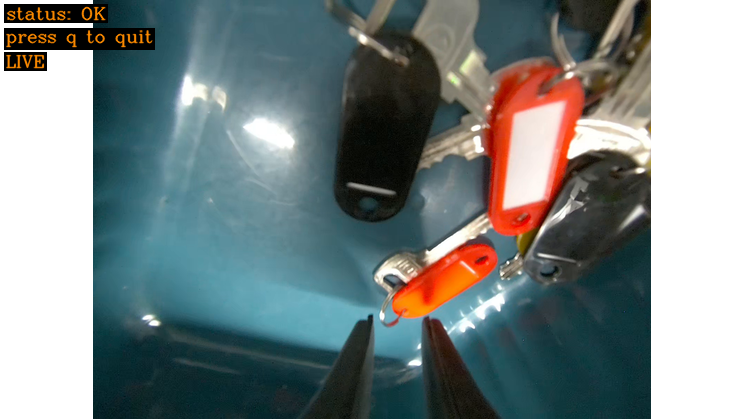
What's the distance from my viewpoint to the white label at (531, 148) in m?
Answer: 0.058
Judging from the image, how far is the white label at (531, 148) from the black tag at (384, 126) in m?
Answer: 0.039
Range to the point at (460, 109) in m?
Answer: 0.058
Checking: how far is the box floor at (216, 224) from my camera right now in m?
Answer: 0.076
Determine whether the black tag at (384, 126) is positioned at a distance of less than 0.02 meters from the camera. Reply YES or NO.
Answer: NO
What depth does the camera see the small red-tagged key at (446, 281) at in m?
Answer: 0.090
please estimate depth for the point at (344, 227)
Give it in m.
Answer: 0.078
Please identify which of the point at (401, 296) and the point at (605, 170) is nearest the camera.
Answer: point at (605, 170)
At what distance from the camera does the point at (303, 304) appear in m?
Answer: 0.099
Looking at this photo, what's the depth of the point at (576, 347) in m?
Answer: 0.079
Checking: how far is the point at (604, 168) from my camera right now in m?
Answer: 0.060
